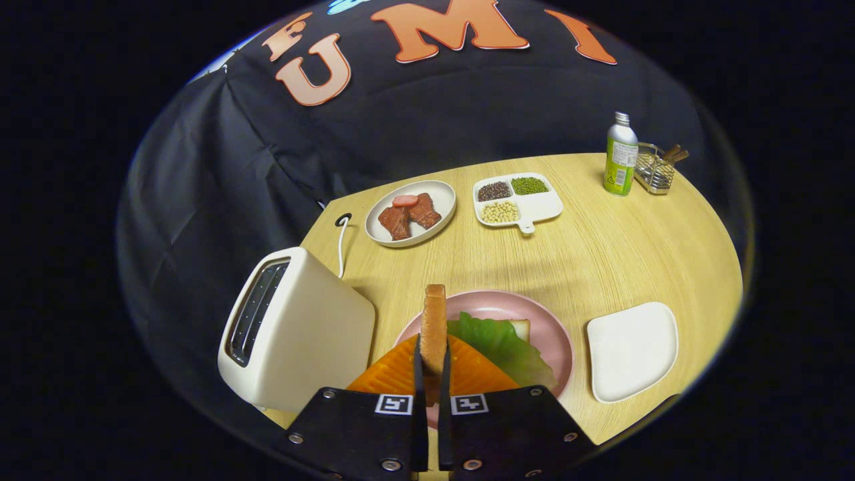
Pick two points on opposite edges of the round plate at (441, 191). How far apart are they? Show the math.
Actual size ≈ 20.4 cm
Edges: (365, 229), (455, 199)
Size in the image = √((455 − 365)² + (229 − 199)²) = 95 px
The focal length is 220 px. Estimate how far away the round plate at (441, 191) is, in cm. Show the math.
Distance from the camera = focal length × actual size / size in the image = 220 × 20.4 / 95 = 47.2 cm
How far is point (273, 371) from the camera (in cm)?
11.5
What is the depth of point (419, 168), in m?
0.709
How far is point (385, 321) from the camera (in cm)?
30.2
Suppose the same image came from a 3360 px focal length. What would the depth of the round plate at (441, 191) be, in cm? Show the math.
Distance from the camera = focal length × actual size / size in the image = 3360 × 20.4 / 95 = 721.5 cm
